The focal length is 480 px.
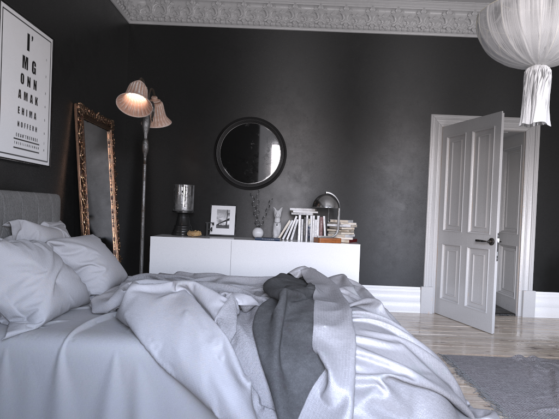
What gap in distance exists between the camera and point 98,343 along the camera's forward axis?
235cm

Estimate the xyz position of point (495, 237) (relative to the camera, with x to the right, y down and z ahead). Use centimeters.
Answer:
(230, 20, 514)

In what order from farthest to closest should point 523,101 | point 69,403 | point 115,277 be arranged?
point 115,277, point 523,101, point 69,403

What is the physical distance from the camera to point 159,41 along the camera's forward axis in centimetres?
613

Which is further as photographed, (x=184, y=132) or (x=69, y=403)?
(x=184, y=132)

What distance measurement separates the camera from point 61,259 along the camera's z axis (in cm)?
288

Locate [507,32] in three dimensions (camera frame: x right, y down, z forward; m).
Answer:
(1.41, -1.16, 3.00)

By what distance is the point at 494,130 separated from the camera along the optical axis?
17.1ft

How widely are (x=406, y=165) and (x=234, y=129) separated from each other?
2.24 meters

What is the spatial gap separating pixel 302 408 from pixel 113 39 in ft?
16.3

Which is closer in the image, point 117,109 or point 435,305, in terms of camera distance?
point 117,109

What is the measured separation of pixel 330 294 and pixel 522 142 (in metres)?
4.38

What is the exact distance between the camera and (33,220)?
3568mm

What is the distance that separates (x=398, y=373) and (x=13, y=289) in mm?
1972

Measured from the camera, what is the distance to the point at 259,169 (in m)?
6.13

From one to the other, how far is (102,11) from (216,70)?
58.3 inches

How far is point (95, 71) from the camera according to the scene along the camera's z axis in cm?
510

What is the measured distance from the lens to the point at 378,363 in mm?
2245

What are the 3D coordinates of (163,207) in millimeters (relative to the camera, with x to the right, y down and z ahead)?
(-1478, -148, 6168)

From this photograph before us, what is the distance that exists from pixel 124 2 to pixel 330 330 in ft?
16.7

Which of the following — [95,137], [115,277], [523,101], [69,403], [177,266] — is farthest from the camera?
[177,266]

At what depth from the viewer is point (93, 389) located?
7.64 ft
